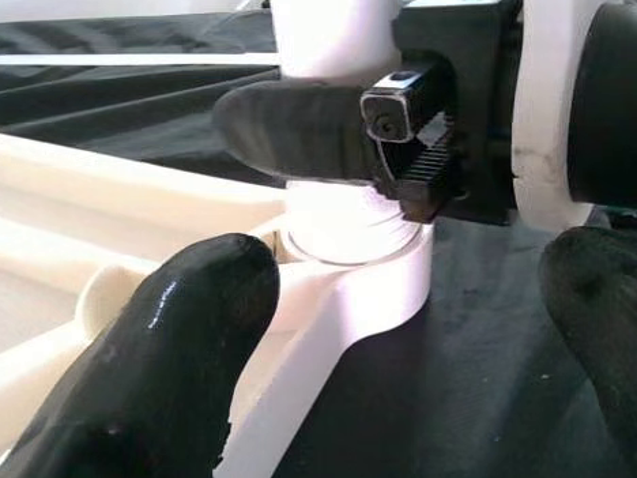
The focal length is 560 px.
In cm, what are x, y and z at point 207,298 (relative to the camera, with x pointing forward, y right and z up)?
(7.5, -1.5, -0.8)

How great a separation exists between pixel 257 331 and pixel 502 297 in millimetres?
136

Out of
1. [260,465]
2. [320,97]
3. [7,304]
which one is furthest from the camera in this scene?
[7,304]

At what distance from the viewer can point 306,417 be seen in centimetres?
17.6

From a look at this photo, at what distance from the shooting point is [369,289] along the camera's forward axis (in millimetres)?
182

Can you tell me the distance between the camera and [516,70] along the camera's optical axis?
0.098 meters

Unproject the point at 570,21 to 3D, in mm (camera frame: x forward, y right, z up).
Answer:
(88, 43, 37)

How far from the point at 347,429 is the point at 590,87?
0.400ft

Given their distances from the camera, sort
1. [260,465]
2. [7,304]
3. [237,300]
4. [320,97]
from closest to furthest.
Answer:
[237,300] < [320,97] < [260,465] < [7,304]

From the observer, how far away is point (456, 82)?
0.345 ft

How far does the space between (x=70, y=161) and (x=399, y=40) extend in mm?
179

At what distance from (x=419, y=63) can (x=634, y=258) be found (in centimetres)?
5.7

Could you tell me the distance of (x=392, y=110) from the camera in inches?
3.93

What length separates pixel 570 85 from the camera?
0.093 m

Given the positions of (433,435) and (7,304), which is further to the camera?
(7,304)

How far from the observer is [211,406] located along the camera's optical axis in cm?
7.2

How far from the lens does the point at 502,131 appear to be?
4.04 inches

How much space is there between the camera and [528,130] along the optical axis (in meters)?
0.098

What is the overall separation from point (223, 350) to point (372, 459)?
0.102 m

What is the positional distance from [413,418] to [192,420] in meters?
0.117

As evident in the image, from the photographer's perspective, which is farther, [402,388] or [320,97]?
[402,388]

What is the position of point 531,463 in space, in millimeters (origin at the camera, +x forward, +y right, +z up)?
(150, 60, -64)

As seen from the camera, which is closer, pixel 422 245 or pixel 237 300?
pixel 237 300
